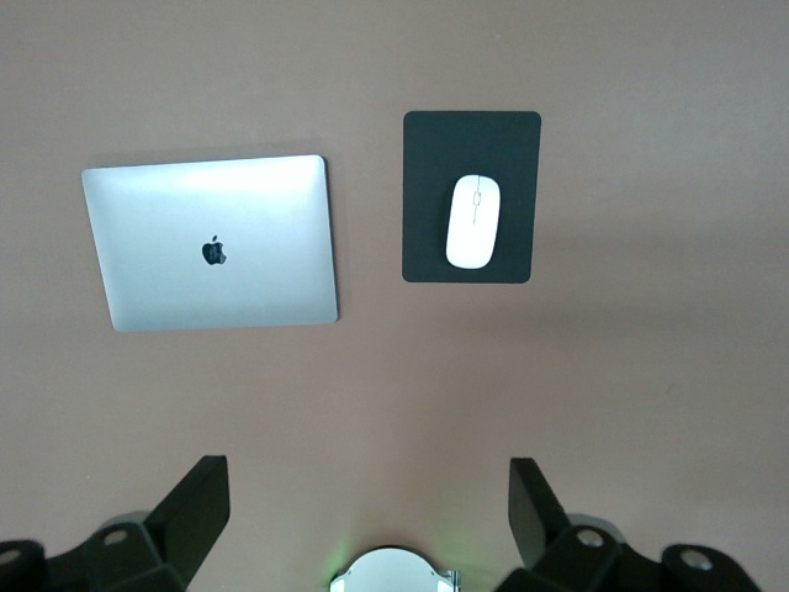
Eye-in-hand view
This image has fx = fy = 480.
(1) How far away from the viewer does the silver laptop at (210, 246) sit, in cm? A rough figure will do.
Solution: around 61 centimeters
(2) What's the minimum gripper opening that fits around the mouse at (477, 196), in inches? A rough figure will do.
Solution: around 2 inches
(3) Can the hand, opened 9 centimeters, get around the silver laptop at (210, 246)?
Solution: no
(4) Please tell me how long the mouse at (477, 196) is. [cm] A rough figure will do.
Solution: around 11 centimeters
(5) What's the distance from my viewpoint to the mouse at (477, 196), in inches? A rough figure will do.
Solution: around 22 inches
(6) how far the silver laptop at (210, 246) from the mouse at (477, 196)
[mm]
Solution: around 340 millimeters
